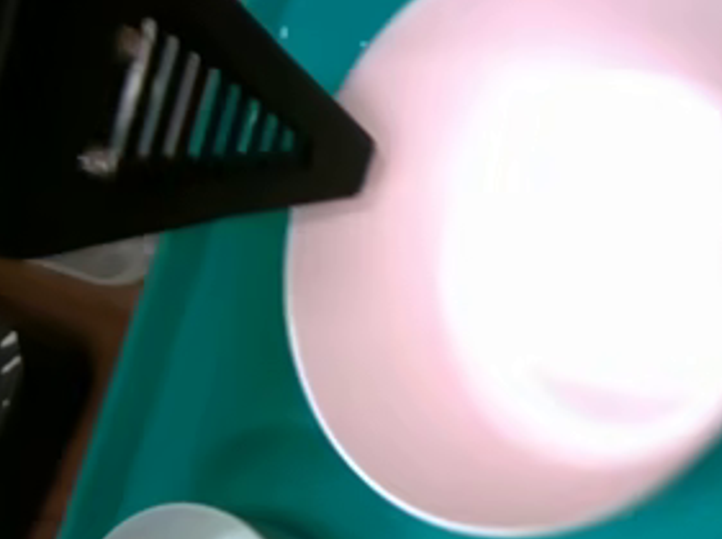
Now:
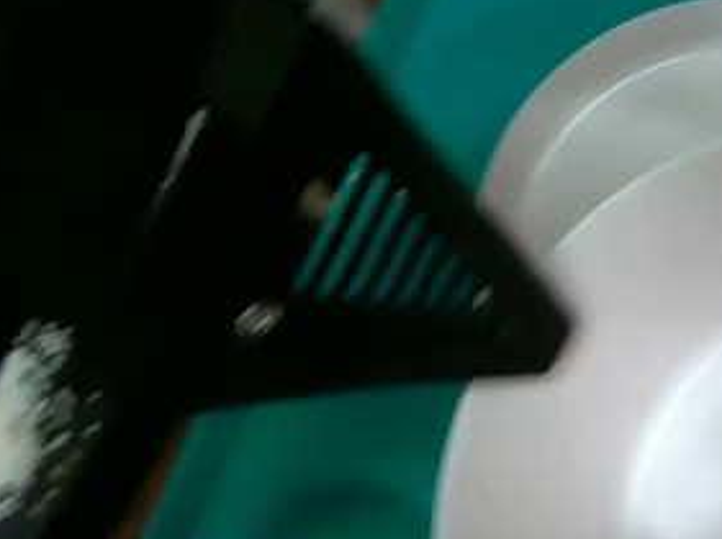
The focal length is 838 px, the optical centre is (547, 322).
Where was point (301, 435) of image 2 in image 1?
[221, 387]
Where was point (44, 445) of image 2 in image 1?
out of view
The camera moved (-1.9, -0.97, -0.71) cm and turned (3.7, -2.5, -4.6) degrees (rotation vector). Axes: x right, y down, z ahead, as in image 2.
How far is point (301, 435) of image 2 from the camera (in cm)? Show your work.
Match in image 1: (221, 387)
Lens distortion: small
Without the rotation = (221, 387) rotated by (-3.7, 2.5, 4.6) degrees = (254, 416)
Shift in x = 254 - 301 = -47 px
Pixels from centre = 254 - 547 = -293 px
Depth = (focal length × move right - pixels from centre × move ahead) / shift = (838 × (-1.9) - (-293) × (-0.71)) / (-47) = (-1592.2 - 208.03) / (-47) = -1800.23 / (-47) = 38.3 cm
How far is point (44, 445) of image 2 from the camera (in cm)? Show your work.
Match in image 1: out of view, so can't triangulate
Estimated depth ≈ 44.0 cm
